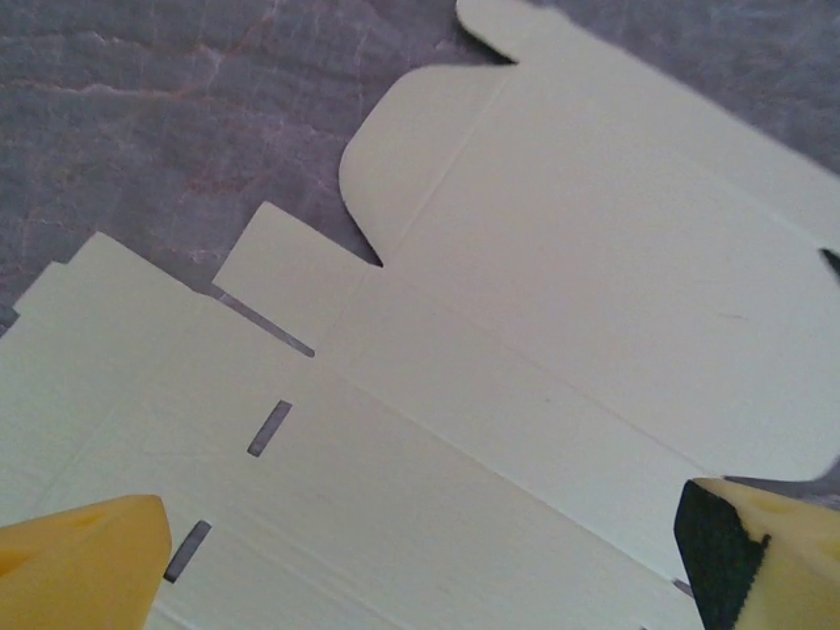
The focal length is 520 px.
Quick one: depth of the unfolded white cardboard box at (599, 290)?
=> The depth is 19.8 cm.
